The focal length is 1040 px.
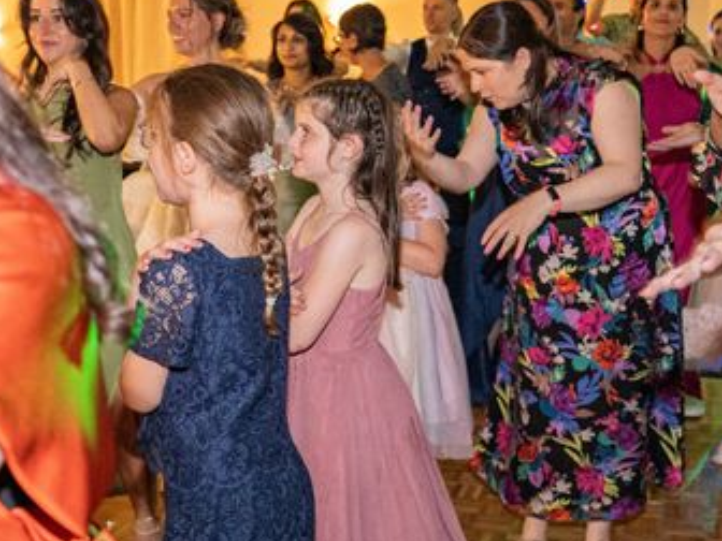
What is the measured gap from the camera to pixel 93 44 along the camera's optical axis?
3112 mm

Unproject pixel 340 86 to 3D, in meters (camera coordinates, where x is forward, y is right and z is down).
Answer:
(2.29, -0.05, -0.41)

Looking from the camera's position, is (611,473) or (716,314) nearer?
(611,473)

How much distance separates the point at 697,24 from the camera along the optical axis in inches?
395

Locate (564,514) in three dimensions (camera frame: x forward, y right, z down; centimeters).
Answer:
(298, 57, 69)

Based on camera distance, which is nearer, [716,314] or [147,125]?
[147,125]

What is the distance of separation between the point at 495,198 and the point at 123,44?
8089 mm

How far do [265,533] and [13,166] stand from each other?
118cm

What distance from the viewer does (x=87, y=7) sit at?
10.1 feet

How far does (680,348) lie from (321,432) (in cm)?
123

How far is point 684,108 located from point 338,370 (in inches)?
124

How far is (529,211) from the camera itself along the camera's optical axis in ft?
8.99

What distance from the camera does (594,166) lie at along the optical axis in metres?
2.81

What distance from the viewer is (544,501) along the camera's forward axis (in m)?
2.98

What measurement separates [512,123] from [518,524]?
4.58 feet

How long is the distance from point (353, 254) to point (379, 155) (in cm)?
25

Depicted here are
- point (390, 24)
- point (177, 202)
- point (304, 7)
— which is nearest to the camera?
point (177, 202)

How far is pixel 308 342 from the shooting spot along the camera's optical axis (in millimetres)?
2125

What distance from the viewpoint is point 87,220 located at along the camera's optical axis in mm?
789

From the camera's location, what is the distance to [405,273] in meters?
3.11

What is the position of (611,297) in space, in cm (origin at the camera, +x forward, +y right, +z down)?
(284, 68, 7)

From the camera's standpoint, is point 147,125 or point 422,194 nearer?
point 147,125

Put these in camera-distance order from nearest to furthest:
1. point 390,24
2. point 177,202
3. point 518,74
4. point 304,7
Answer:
point 177,202 < point 518,74 < point 304,7 < point 390,24
